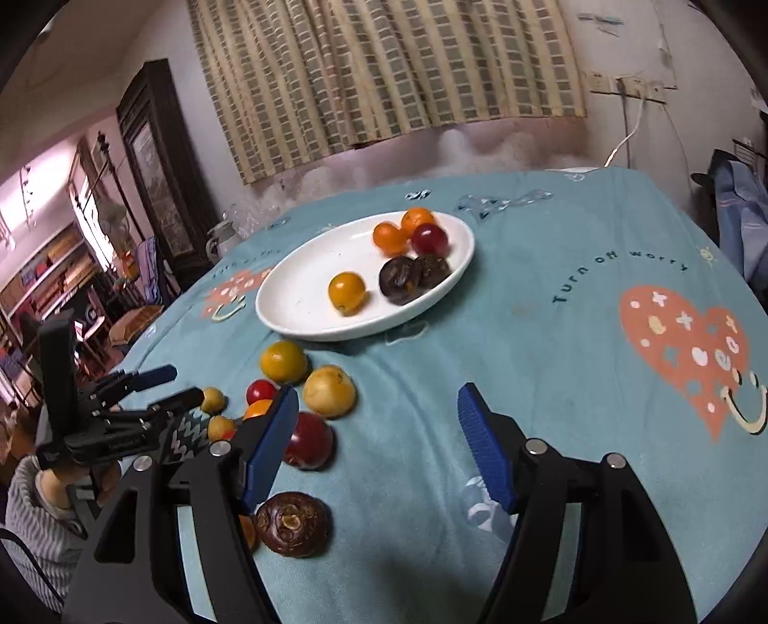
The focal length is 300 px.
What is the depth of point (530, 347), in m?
0.195
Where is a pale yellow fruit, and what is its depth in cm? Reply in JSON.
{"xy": [329, 389], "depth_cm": 19.6}
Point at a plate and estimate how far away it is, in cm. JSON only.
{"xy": [294, 306], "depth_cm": 34.2}
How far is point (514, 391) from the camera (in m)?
0.175
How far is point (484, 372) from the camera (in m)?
0.196
